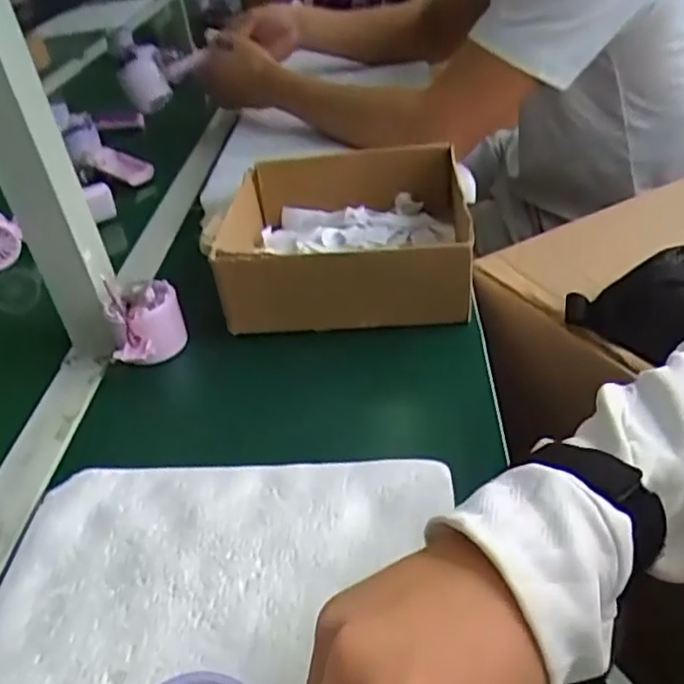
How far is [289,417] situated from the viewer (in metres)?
0.555

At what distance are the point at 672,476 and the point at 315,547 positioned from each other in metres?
0.182

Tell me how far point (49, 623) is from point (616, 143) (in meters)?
0.795

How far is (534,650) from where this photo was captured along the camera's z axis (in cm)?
23.1

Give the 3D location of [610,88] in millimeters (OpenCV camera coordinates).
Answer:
(289, -273, 719)

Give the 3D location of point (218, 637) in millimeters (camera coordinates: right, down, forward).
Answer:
(-60, 144, 326)

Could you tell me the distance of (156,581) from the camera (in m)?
0.358

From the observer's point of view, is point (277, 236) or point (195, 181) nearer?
point (277, 236)

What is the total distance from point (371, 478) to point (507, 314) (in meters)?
0.203

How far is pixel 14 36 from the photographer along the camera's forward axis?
429 millimetres

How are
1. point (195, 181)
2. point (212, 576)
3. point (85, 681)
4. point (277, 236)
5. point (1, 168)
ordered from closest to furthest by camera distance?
point (85, 681) < point (212, 576) < point (1, 168) < point (277, 236) < point (195, 181)

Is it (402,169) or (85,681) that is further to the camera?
(402,169)

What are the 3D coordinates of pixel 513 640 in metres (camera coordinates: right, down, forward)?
(0.059, 0.103, 0.230)

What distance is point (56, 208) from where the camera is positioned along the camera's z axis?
1.597 ft

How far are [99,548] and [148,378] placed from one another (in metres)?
0.177

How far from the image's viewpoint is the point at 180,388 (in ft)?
1.783

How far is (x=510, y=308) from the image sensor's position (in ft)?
1.759

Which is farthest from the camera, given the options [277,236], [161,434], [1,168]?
[277,236]

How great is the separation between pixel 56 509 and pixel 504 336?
1.105 feet

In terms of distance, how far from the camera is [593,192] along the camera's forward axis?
36.32 inches

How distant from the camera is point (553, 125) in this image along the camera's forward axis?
76.0 centimetres

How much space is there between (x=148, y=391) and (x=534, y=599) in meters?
0.371
